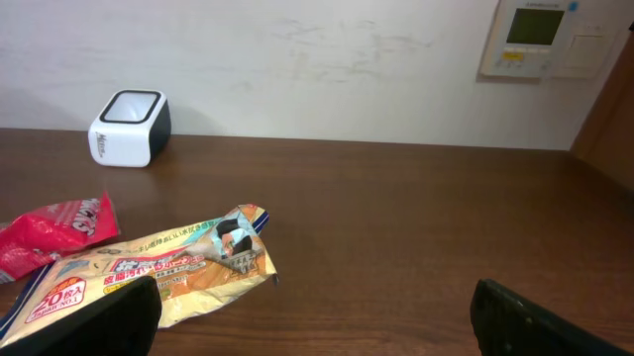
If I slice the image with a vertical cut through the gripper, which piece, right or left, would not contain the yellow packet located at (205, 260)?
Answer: right
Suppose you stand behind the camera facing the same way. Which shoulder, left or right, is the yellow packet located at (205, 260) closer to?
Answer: left
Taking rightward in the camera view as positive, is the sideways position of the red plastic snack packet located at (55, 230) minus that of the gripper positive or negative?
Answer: negative
